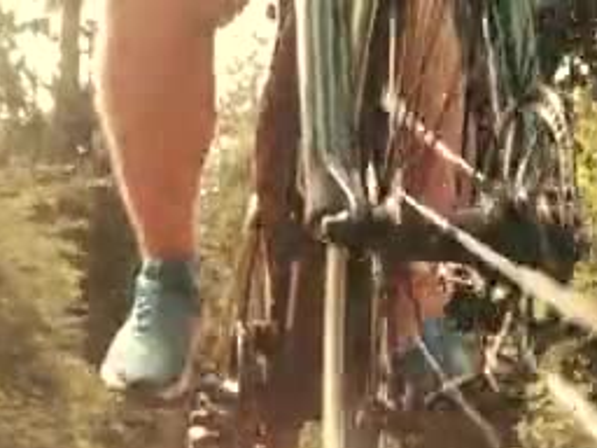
Query: Compute the depth of the blue sneaker at (157, 330) in camera coordinates.
Result: 3.13 m from the camera.
